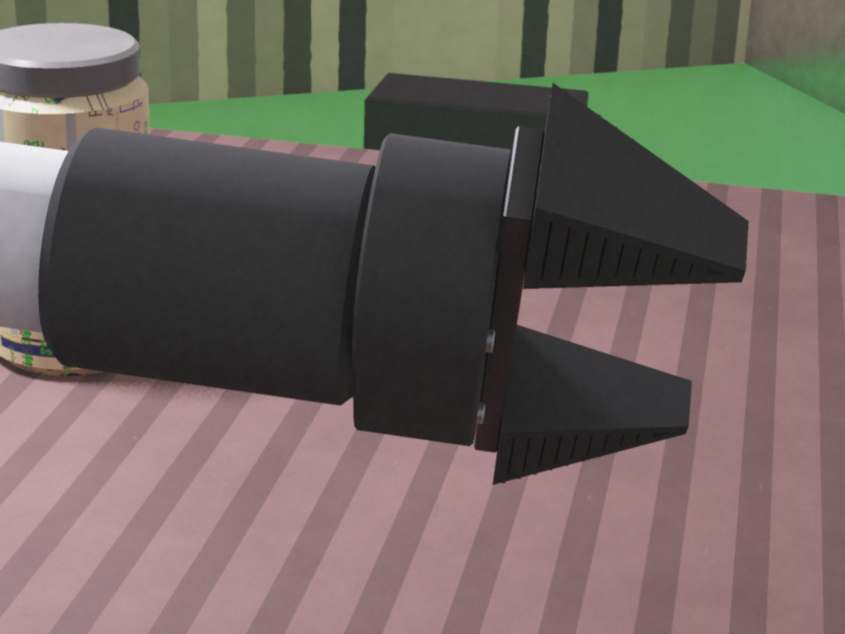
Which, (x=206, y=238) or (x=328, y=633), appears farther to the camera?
(x=328, y=633)

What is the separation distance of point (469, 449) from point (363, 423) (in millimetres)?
295

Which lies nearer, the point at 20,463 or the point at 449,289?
the point at 449,289

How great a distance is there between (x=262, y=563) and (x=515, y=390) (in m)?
0.214

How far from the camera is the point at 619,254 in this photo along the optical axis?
340 mm

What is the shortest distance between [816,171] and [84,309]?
143.58 inches

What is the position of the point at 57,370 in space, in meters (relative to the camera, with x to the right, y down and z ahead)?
(-0.157, 0.023, 0.726)

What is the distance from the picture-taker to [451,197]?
35.2 cm

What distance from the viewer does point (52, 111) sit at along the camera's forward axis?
0.679m

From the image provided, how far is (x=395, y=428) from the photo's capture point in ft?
1.282

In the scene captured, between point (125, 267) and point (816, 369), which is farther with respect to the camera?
point (816, 369)

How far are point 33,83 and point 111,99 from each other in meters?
0.032

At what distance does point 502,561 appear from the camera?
0.606 metres

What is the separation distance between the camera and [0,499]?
634 mm

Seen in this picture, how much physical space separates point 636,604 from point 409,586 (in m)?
0.079

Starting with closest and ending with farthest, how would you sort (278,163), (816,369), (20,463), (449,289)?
(449,289) → (278,163) → (20,463) → (816,369)

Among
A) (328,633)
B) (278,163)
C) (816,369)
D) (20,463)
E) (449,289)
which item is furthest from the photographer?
(816,369)

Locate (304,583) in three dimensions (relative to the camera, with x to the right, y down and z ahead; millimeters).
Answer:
(-41, 93, 589)

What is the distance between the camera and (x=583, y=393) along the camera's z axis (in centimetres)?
41.4

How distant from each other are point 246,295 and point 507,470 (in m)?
0.097

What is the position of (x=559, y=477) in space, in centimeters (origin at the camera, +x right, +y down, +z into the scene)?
(5.4, 6.3, 66.4)

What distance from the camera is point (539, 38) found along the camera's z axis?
4.475 meters

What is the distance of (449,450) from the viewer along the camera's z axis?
2.238 ft
